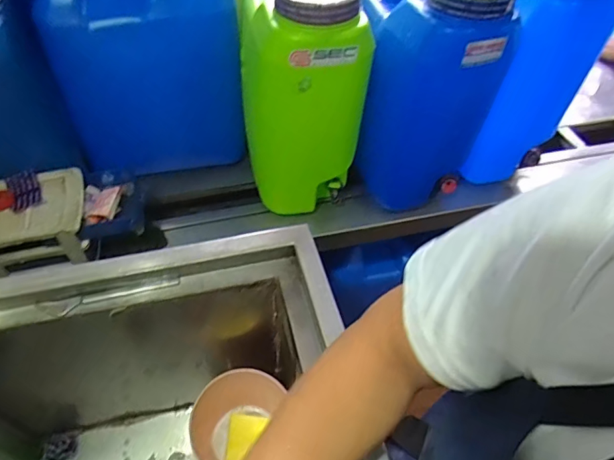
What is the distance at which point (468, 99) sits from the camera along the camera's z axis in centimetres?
82.4

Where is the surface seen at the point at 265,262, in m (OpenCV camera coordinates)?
(-0.052, 0.040, 0.568)

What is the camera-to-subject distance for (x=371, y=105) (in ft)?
2.600

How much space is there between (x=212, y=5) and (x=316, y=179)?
13.86 inches

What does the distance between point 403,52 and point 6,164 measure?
66.6 centimetres

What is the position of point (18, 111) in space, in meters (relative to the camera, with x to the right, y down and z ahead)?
(-0.466, -0.191, 0.697)

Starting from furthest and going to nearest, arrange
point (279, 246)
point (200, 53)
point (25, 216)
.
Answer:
1. point (200, 53)
2. point (25, 216)
3. point (279, 246)

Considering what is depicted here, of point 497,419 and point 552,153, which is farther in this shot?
point 552,153

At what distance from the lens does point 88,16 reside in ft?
2.238

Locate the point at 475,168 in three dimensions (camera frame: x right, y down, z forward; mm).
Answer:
(348, -130, 980)

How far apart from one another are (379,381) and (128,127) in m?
0.691

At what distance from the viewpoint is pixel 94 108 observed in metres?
0.789

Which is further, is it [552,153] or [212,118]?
[552,153]

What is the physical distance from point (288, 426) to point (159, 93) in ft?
2.134

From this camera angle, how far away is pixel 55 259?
73.6cm

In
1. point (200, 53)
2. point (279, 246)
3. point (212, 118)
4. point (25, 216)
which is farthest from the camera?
point (212, 118)

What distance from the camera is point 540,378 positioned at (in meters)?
0.229

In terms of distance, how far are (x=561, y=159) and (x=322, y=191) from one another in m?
0.580

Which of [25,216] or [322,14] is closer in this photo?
[322,14]

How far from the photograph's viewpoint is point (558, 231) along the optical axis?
8.61 inches

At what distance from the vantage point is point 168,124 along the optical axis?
2.800 ft

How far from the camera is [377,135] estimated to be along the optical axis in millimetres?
855

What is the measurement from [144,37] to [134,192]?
258 mm
